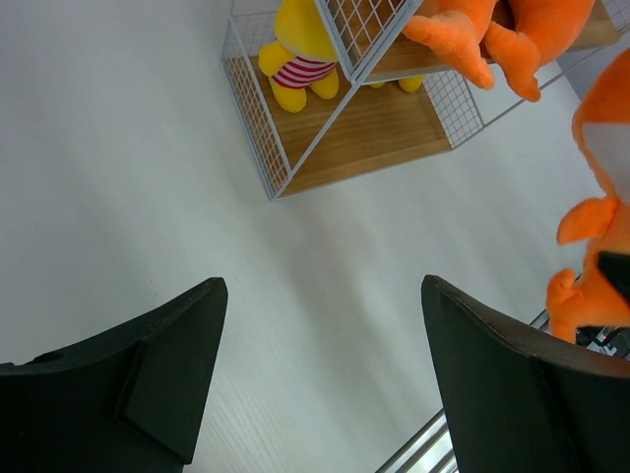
distance from camera to the shelf at (364,133) = 0.531 m.
the spot at pixel (244,319) distance from viewpoint = 0.429 m.
distance from the spot at pixel (229,331) to the shelf at (364,133) = 0.314 m.
the spot at pixel (248,277) depth value = 0.442 m.
the spot at pixel (58,323) distance from viewpoint = 0.367 m.
nearer the camera, the spot at pixel (418,336) or the spot at pixel (229,331) = The spot at pixel (229,331).
point-to-point distance the spot at pixel (384,361)–the spot at pixel (418,336) = 0.060 m.
